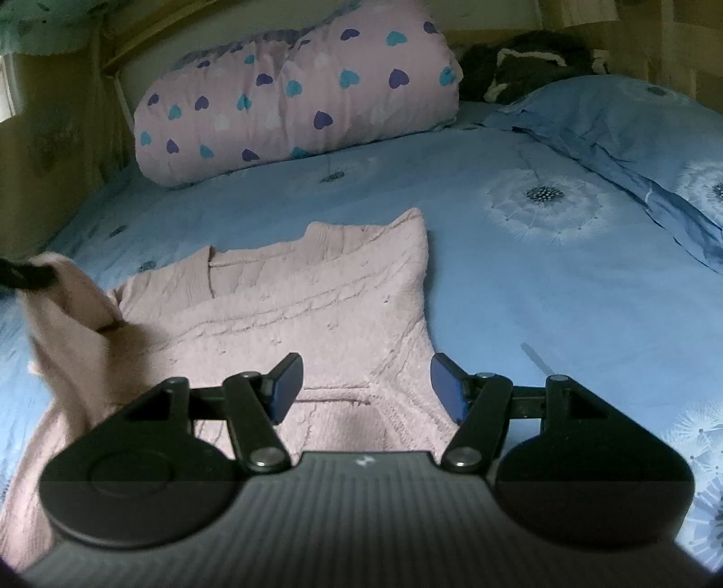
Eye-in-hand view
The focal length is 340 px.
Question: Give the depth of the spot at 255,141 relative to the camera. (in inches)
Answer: 27.3 inches

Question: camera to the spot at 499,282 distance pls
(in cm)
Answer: 27.0 centimeters

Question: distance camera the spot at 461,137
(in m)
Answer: 0.641 meters

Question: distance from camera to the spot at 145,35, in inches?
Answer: 34.7 inches

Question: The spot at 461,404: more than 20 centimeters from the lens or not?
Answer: no

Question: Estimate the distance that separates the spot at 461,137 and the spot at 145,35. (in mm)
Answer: 1363 millimeters

